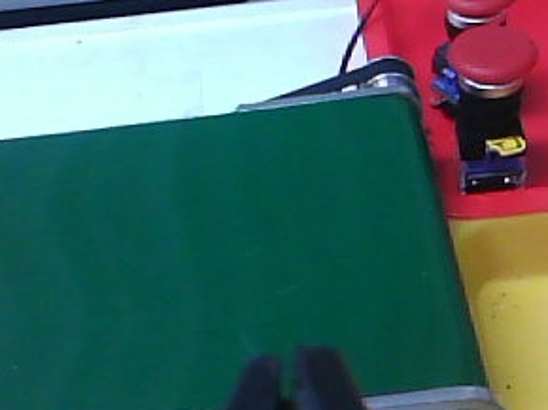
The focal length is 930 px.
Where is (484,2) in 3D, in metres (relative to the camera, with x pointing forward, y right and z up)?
(0.426, 0.097, 0.093)

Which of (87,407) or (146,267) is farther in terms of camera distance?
(146,267)

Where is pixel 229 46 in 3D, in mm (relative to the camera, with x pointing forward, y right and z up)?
(558, -27, 96)

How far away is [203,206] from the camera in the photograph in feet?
1.193

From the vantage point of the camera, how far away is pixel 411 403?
0.962 feet

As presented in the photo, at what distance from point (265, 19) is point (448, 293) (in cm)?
29.8

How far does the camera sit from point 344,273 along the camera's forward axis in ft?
1.093

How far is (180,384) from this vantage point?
0.309 m

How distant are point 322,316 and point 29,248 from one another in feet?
0.388

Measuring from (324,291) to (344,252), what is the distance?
0.065 ft

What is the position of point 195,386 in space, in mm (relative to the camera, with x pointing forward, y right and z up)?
(307, -26, -59)

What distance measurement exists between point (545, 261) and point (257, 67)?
0.215 metres

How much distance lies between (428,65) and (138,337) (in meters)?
0.270

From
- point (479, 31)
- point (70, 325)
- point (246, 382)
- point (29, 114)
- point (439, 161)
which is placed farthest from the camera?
point (29, 114)

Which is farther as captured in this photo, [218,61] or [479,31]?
[218,61]

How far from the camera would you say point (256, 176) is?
372mm

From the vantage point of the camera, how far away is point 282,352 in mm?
313

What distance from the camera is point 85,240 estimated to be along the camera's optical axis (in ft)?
1.173

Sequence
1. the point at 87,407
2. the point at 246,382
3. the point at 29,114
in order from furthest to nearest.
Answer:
the point at 29,114 > the point at 87,407 > the point at 246,382

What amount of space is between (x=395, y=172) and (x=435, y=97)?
0.452ft

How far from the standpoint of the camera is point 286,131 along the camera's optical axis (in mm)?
388

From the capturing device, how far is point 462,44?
40.5 centimetres

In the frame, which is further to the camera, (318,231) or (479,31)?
(479,31)
